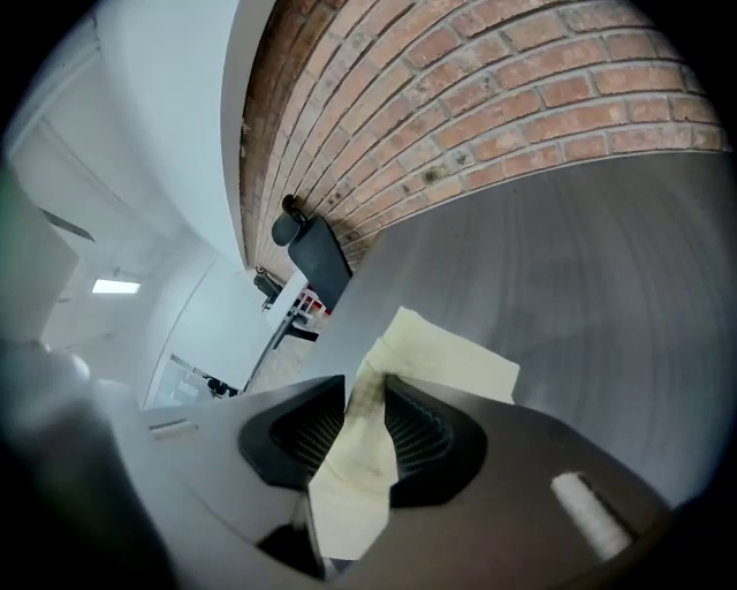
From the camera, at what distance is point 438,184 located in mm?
412

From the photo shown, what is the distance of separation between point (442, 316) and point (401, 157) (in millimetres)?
416

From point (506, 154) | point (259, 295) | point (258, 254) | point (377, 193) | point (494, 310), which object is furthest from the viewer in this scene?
point (259, 295)

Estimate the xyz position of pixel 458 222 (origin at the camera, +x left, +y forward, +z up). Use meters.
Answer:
(-0.211, 0.356, 0.154)

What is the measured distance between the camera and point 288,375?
2249mm

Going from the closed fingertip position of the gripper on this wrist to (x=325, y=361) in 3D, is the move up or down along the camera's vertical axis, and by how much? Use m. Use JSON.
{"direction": "down", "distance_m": 0.129}

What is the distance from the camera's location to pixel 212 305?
9.659ft

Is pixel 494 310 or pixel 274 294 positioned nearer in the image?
pixel 494 310

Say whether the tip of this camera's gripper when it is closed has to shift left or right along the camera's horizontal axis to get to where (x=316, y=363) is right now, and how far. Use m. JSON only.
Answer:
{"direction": "left", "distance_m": 0.129}

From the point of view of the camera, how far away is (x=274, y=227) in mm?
852

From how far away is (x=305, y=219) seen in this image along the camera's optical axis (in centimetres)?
82.6

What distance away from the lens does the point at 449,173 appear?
36.8 cm

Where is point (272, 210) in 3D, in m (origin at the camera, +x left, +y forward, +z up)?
(0.574, 0.941, 0.492)

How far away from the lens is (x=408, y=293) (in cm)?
35.3

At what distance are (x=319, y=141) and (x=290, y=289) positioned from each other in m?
1.21

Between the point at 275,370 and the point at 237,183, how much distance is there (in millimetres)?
2920

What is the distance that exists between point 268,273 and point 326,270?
8.029 feet

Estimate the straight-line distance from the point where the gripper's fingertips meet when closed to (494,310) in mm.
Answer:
207

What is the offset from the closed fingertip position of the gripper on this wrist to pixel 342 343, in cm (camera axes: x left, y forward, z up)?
(5.0, 30.8, -7.8)

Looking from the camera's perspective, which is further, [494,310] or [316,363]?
[316,363]

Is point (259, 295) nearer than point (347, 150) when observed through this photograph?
No

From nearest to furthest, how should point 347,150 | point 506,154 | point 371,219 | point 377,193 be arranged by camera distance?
point 506,154 < point 347,150 < point 377,193 < point 371,219

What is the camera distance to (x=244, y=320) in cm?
332.0

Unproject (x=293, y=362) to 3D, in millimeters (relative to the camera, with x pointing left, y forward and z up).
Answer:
(1083, 2374, -1068)

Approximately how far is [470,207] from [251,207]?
1298 millimetres

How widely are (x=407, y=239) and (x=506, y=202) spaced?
0.878ft

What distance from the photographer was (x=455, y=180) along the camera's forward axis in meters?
0.38
